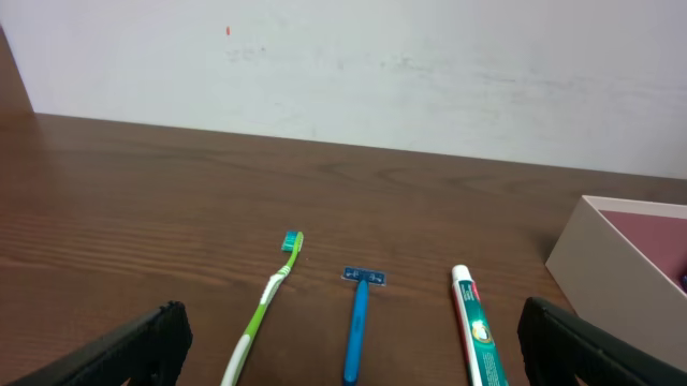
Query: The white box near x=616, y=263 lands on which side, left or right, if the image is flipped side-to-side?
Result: left
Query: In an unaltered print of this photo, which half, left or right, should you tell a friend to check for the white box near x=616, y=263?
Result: right
